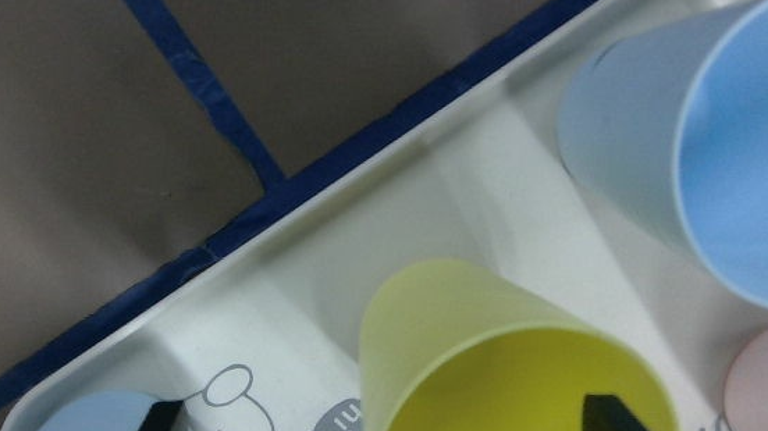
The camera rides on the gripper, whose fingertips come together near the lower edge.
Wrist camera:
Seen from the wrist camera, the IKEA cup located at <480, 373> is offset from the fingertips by 4 cm to the right.
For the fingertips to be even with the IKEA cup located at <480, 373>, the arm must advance 6 cm.
